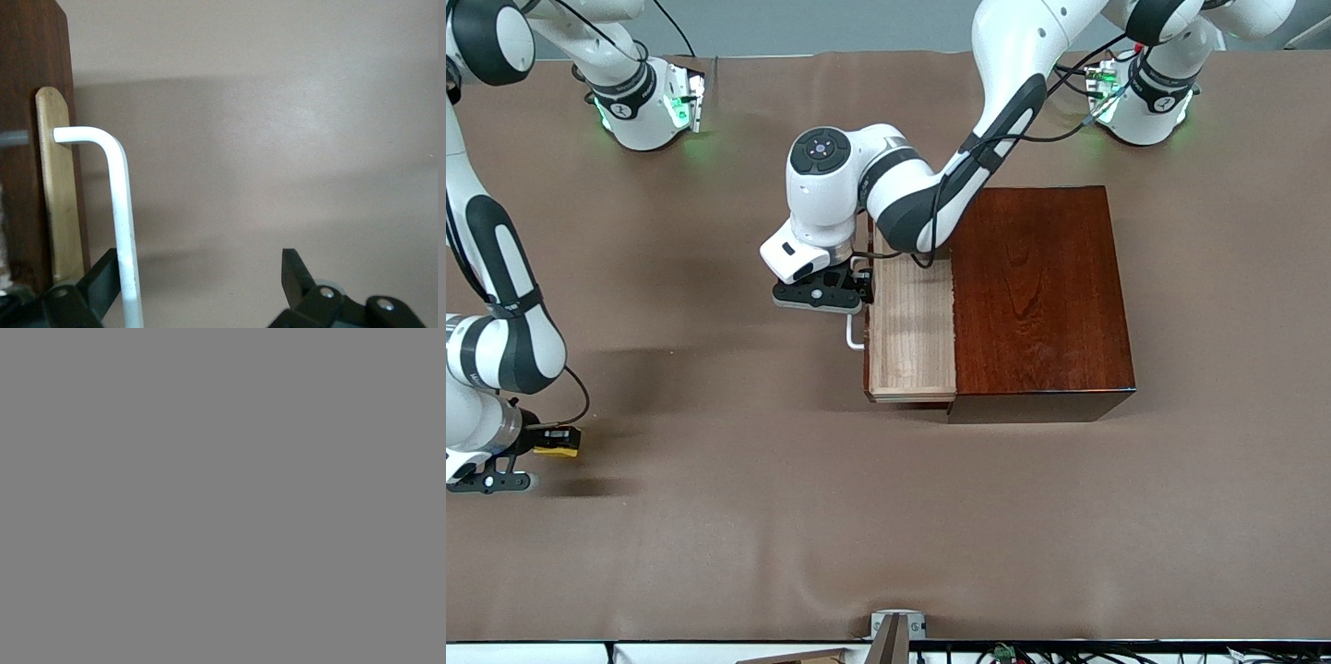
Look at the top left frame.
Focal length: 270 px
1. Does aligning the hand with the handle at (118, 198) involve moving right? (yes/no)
no
